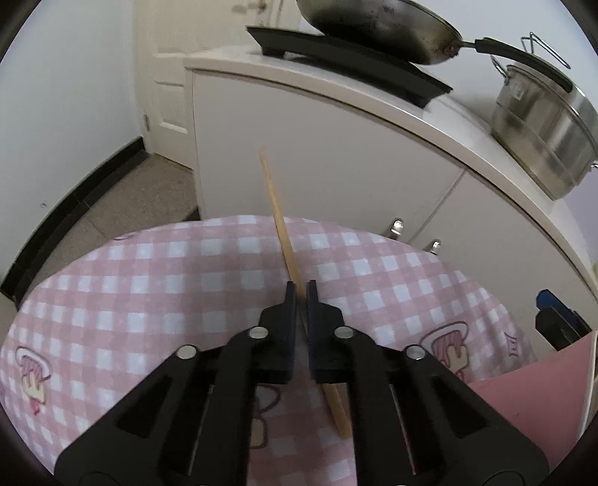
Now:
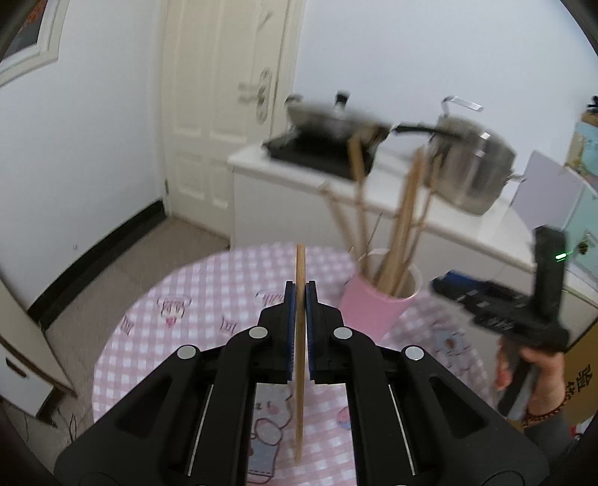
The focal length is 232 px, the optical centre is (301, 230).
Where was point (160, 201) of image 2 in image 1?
[139, 140]
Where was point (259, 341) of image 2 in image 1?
on the gripper
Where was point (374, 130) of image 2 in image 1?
[443, 34]
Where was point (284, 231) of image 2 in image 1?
[281, 174]
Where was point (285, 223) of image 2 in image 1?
[283, 160]
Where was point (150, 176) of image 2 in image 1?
[128, 112]
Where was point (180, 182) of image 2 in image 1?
[160, 115]
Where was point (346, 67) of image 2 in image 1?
out of view
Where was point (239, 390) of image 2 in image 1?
on the gripper
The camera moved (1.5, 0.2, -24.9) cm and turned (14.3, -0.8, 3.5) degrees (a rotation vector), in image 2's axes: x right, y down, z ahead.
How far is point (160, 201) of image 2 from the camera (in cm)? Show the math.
Same point in image 1: (139, 140)
Lens distortion: too large to triangulate
Estimated depth ~ 148.8 cm
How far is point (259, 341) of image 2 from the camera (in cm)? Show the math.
Same point in image 1: it moves with the camera, so can't triangulate
Estimated depth ~ 7.5 cm
